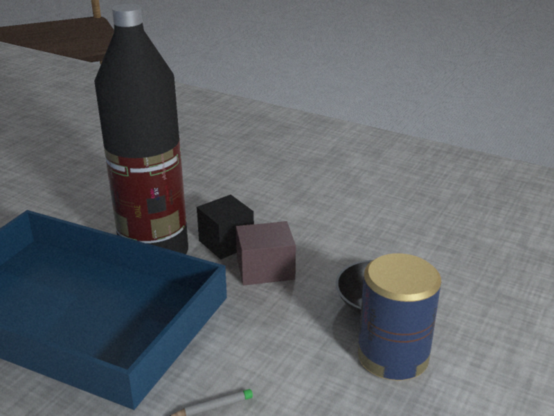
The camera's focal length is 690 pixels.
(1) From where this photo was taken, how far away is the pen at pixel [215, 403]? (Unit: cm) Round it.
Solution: Around 66 cm.
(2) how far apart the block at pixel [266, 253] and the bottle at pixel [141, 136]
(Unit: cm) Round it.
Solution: approx 20 cm
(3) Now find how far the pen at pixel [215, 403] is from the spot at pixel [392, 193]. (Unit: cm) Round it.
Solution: approx 47 cm
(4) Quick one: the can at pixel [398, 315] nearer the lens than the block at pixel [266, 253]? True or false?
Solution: true
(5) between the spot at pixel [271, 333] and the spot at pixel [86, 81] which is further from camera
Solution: It would be the spot at pixel [86, 81].
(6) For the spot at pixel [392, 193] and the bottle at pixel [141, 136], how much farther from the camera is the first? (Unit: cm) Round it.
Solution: About 25 cm further away.
